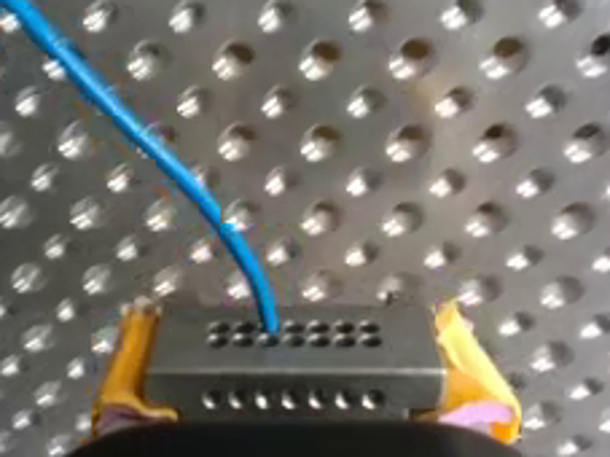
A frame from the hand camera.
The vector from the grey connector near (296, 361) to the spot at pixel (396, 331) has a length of 17 mm.
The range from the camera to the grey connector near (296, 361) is 113 mm.
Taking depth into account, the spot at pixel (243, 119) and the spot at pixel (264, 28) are 23 mm apart.
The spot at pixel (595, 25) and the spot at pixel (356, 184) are 63 mm apart.
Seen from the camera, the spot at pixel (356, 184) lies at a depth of 199 mm.
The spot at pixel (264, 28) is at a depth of 181 mm.
